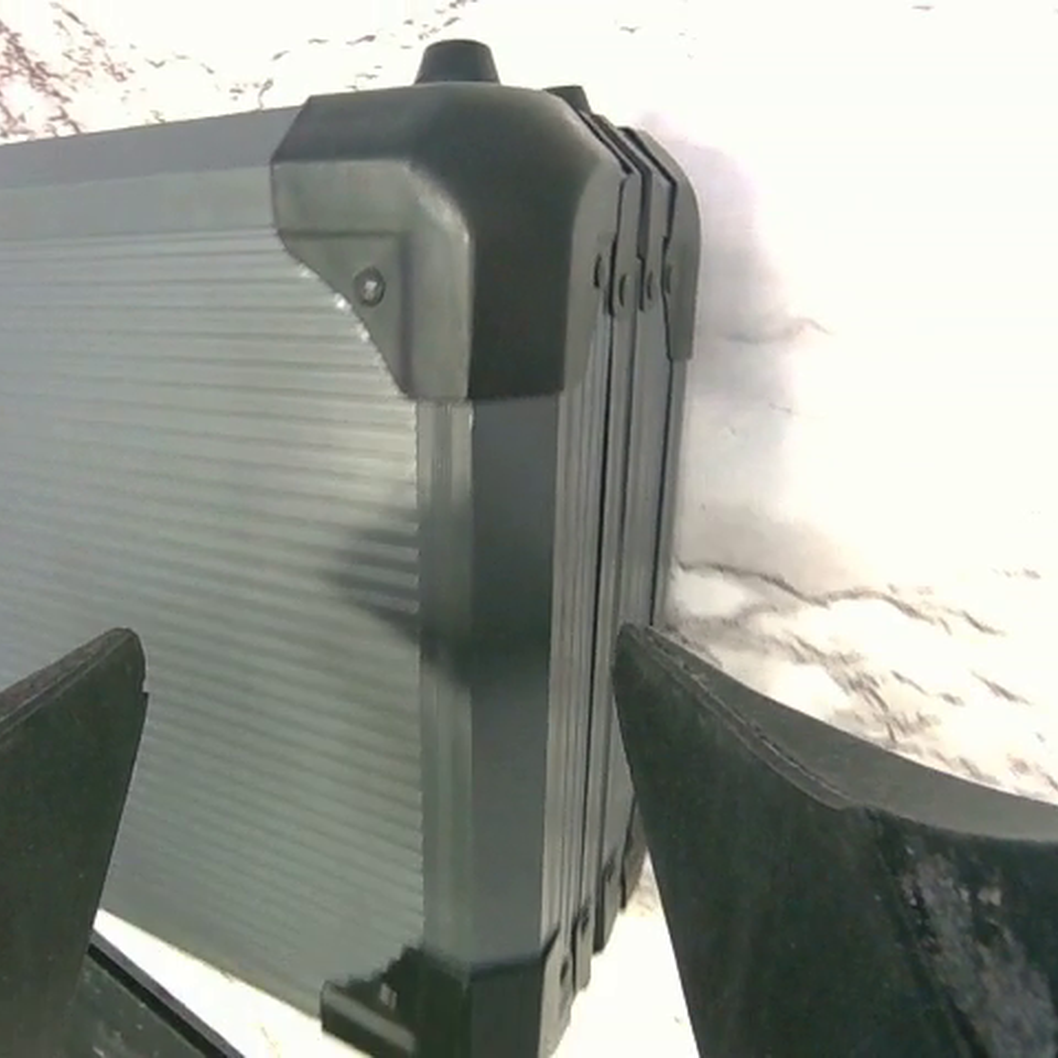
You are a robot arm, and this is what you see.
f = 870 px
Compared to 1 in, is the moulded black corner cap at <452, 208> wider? Yes.
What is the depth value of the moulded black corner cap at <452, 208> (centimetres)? Roughly 13.2 cm from the viewpoint.
